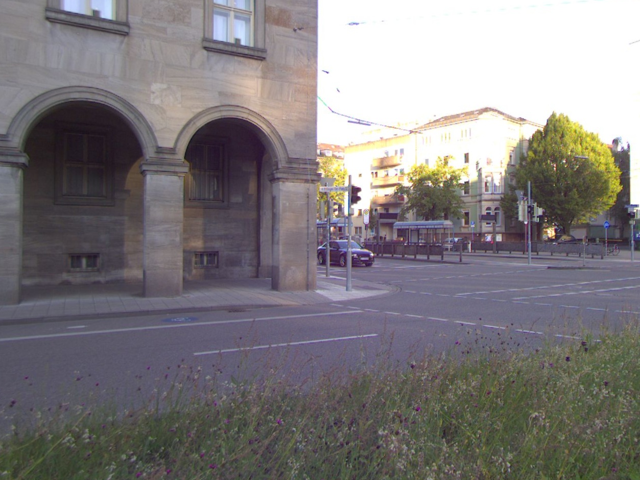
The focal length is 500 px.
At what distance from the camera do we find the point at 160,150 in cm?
1347

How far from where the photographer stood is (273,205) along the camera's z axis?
49.8 ft

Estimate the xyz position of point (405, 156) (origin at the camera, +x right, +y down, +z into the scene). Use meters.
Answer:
(12.43, -11.64, 71.84)

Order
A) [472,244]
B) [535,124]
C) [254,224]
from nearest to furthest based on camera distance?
[254,224] < [472,244] < [535,124]

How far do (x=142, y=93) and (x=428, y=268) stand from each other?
48.6 ft

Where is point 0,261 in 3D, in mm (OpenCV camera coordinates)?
(-7205, 460, 12167)

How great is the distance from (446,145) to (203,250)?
54154 mm

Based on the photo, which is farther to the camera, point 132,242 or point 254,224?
point 254,224

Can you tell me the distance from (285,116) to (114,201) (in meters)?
6.02

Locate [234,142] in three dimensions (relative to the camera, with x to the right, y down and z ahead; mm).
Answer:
(-2959, -3285, 17805)

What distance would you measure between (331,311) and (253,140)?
8929 millimetres

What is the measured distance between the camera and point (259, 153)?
1796 cm

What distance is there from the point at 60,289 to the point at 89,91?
503 centimetres

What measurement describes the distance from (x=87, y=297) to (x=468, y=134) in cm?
5797

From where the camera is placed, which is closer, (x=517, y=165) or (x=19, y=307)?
(x=19, y=307)

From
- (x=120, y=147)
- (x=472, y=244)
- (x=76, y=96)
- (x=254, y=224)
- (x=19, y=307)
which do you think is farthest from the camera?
(x=472, y=244)

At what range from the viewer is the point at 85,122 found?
1592 cm

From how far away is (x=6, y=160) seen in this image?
478 inches

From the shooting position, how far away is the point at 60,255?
15764 millimetres

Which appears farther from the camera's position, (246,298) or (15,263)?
(15,263)

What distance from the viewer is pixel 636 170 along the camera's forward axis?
52863 mm

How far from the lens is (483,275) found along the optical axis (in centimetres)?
1965

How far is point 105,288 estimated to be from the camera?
14.4 meters
